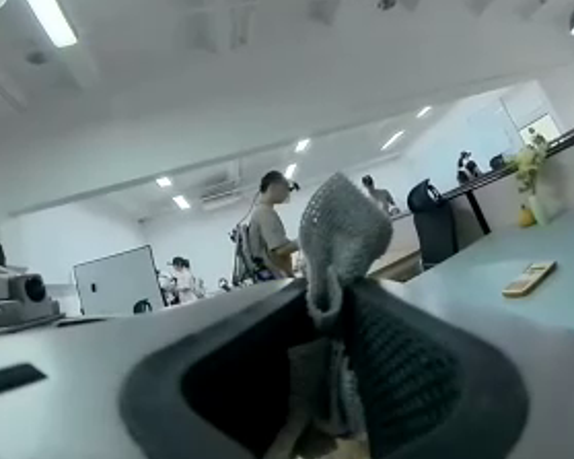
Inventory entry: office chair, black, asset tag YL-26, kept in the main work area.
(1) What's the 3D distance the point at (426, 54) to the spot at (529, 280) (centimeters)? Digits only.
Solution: 384
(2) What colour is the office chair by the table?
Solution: The office chair is black.
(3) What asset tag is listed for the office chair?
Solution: The asset tag listed for the office chair is YL-26.
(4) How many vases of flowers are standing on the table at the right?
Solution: There is one vase of flowers on the table.
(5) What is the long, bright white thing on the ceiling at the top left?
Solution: A ceiling light.
